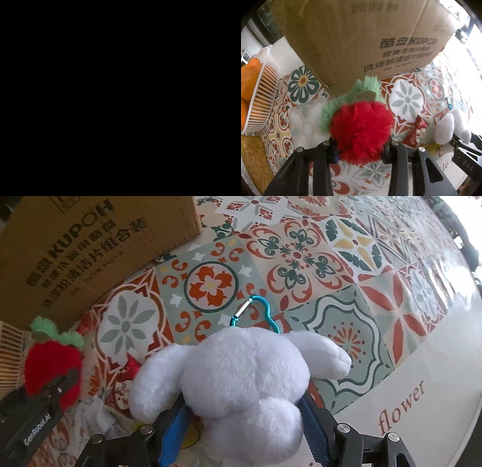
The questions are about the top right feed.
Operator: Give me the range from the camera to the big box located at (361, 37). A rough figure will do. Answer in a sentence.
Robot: The camera is separated from the big box located at (361, 37) by 0.06m.
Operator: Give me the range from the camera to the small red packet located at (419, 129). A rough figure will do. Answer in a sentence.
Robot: The camera is separated from the small red packet located at (419, 129) by 0.12m.
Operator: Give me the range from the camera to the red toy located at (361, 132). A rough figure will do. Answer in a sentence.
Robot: The camera is separated from the red toy located at (361, 132) by 0.07m.
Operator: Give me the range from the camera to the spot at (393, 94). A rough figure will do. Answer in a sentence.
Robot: The camera is separated from the spot at (393, 94) by 0.15m.
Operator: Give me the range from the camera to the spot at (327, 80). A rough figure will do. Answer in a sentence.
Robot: The camera is separated from the spot at (327, 80) by 0.09m.
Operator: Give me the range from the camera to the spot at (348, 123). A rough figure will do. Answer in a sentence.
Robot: The camera is separated from the spot at (348, 123) by 0.08m.
